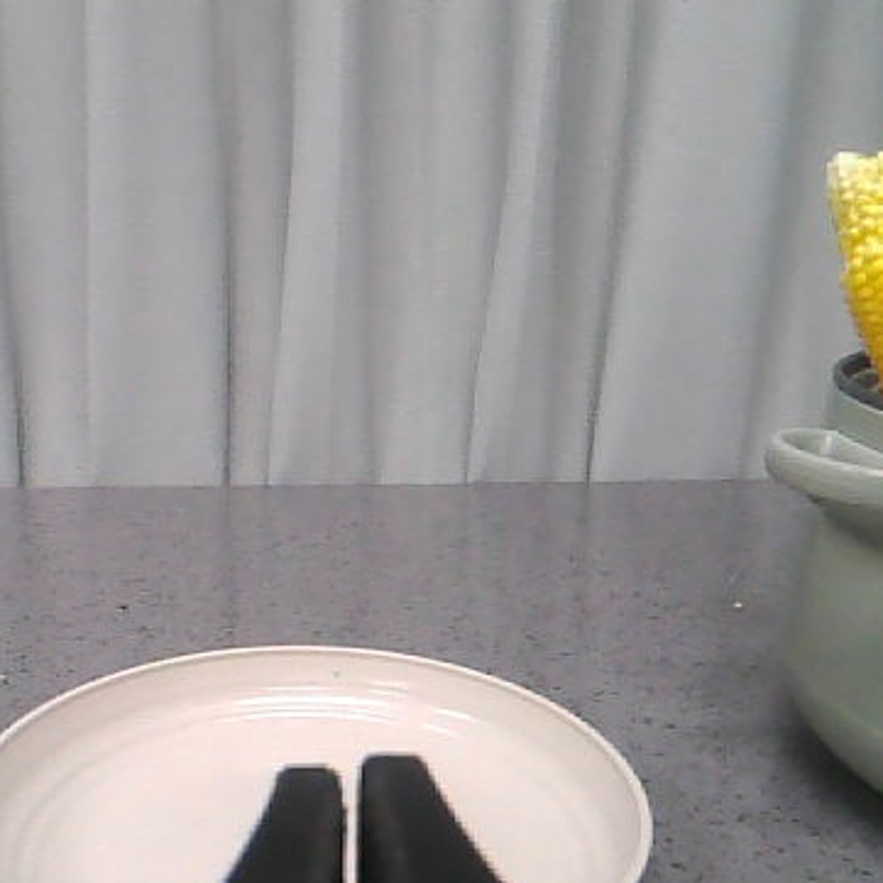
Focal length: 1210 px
Is the white plate at (101,808) on the left or right of the gripper as seen in the photo? Tell me briefly.
Answer:
Left!
If I'm looking through this camera, how far away is the white plate at (101,808) in meters? Tell me briefly.
Answer:
Close to 0.378 metres.
